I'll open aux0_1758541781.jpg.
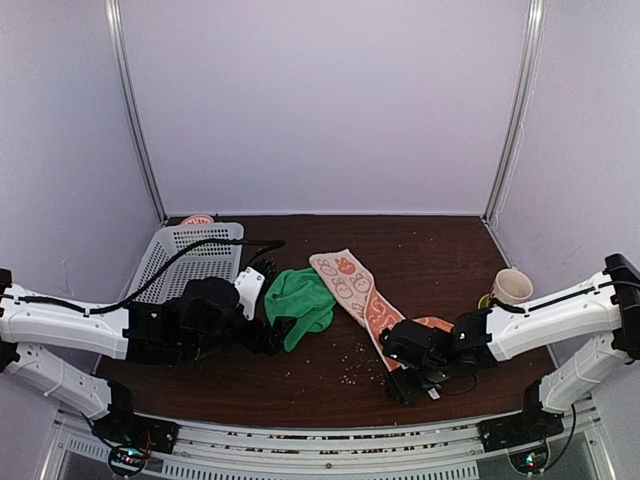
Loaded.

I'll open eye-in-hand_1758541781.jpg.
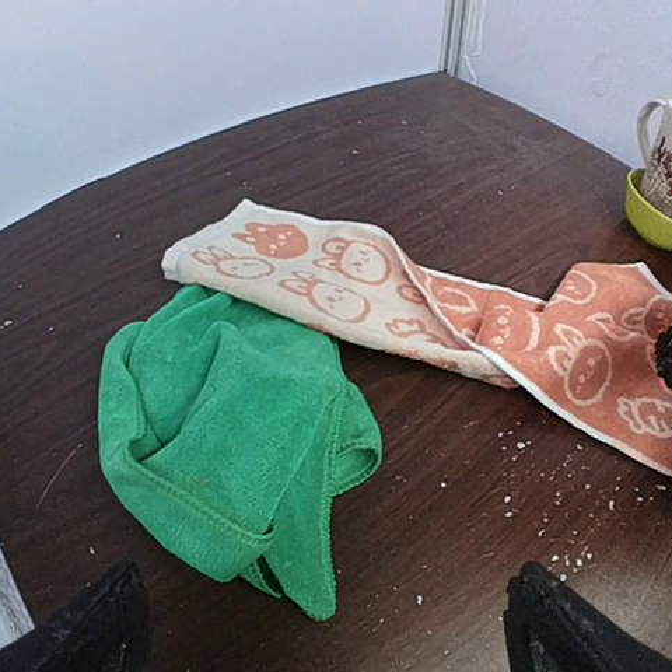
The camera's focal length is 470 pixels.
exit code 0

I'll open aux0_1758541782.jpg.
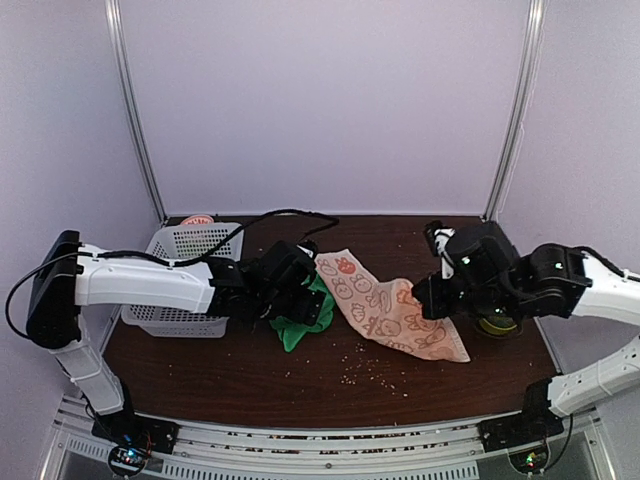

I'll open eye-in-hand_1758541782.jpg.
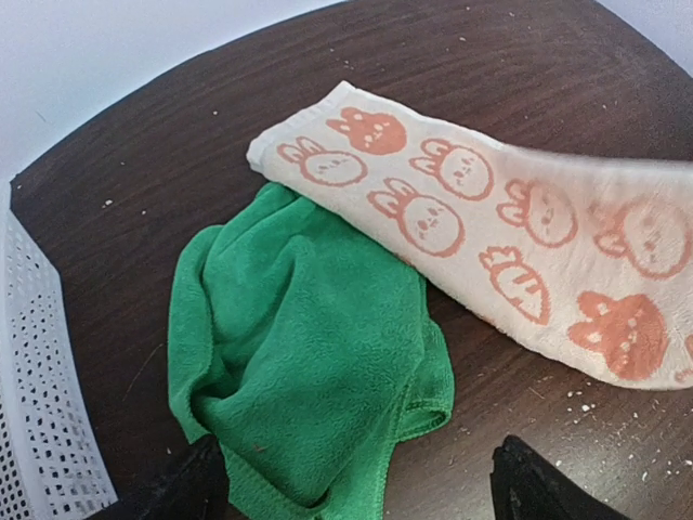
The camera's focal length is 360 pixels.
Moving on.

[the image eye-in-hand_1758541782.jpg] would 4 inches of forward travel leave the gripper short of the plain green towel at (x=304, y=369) no
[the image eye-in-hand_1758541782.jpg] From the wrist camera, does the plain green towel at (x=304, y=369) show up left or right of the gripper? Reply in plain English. Hmm, left.
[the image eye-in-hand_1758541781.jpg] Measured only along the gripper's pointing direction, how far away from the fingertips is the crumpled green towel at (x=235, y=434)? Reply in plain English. Approximately 5.1 inches.
